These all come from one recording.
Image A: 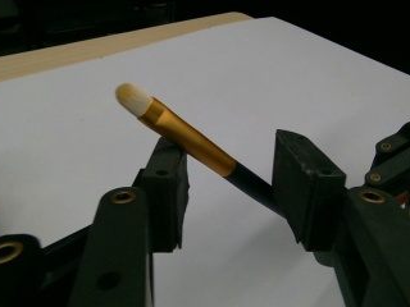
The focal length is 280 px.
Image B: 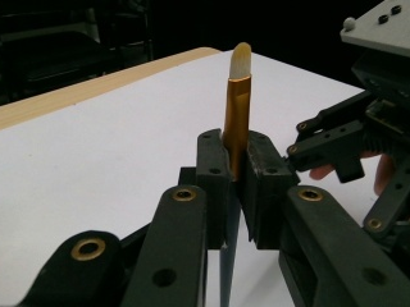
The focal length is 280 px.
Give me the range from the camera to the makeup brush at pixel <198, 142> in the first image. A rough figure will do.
9 centimetres.
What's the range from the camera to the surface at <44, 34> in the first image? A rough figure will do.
95 centimetres.
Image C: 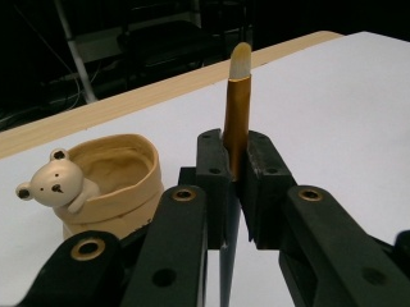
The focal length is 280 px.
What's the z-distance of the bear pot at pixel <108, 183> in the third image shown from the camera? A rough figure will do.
24 centimetres.
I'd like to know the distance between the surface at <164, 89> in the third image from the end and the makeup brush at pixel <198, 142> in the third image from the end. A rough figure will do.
26 centimetres.
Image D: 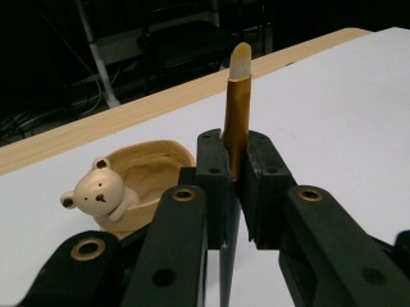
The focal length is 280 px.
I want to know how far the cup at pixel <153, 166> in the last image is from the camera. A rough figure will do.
23 centimetres.
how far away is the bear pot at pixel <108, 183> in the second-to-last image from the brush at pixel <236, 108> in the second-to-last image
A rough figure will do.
18 centimetres.
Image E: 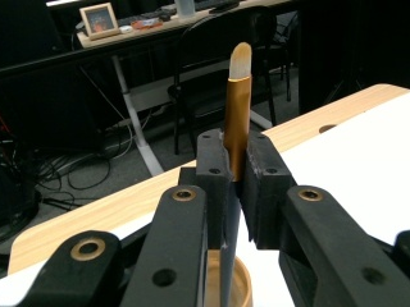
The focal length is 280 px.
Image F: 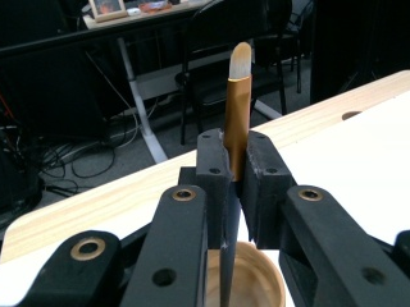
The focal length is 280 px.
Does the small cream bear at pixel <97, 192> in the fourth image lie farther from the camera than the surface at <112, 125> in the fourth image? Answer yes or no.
No.
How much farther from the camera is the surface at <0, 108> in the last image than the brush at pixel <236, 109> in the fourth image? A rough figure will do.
141 centimetres.
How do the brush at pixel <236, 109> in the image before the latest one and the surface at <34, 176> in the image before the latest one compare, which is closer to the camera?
The brush at pixel <236, 109> in the image before the latest one.
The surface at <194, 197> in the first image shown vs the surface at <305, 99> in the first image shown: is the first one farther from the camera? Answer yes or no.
No.
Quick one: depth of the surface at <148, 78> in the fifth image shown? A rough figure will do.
193 centimetres.
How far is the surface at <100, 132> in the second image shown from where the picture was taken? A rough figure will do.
35 centimetres.
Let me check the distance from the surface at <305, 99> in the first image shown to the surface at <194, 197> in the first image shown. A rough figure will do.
22 centimetres.
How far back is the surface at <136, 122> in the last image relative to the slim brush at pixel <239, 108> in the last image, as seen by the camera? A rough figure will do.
183 centimetres.
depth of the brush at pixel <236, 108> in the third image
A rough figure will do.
10 centimetres.
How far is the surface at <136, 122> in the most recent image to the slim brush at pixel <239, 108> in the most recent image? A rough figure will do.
190 centimetres.
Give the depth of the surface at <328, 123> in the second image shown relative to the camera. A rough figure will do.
20 centimetres.
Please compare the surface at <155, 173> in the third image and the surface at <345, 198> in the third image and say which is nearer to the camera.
The surface at <155, 173> in the third image.
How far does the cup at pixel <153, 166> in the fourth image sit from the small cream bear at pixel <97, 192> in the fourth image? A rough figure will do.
8 centimetres.
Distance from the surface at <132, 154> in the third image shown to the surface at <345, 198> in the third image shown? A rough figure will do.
20 centimetres.
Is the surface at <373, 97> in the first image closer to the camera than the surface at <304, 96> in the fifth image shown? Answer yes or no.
Yes.
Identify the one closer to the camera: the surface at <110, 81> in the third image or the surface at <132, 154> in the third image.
The surface at <132, 154> in the third image.
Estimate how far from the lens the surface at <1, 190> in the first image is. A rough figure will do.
22 centimetres.
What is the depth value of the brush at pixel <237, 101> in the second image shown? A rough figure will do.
9 centimetres.
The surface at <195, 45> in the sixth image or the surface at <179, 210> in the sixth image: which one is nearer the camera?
The surface at <179, 210> in the sixth image.
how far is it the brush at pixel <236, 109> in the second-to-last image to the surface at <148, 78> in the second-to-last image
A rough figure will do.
194 centimetres.
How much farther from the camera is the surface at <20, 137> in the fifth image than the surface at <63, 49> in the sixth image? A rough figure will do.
81 centimetres.
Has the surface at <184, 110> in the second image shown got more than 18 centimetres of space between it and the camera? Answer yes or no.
Yes.
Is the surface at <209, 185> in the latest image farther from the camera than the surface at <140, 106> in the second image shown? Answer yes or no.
No.
